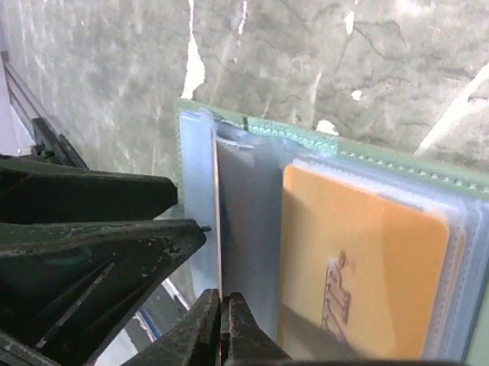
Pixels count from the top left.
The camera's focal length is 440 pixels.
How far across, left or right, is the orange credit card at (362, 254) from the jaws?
About 1.4 in right.
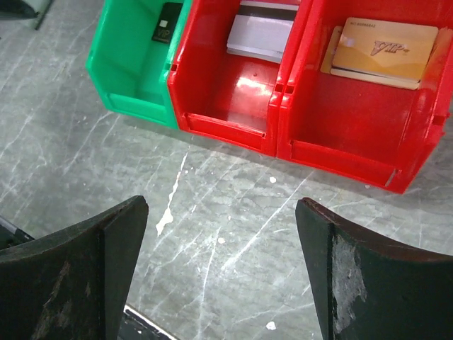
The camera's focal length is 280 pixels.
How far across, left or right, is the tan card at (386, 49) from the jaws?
About 6.2 in right.
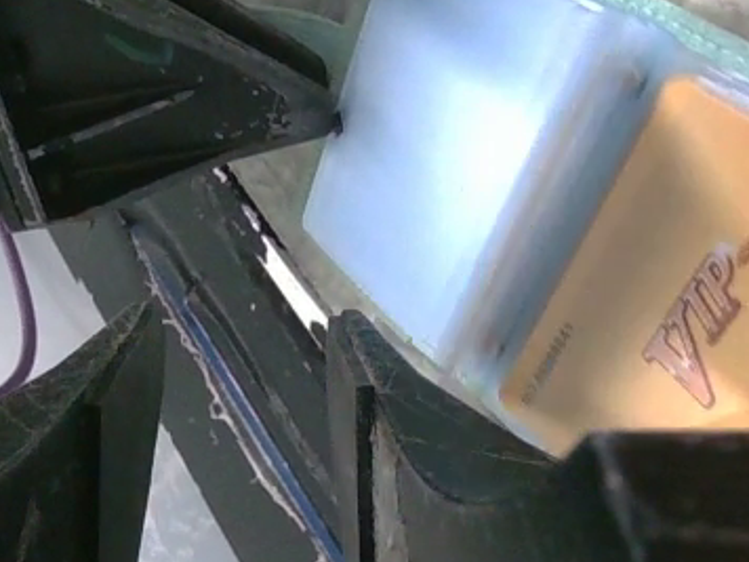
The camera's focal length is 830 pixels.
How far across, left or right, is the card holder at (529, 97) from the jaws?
About 2.2 in right.
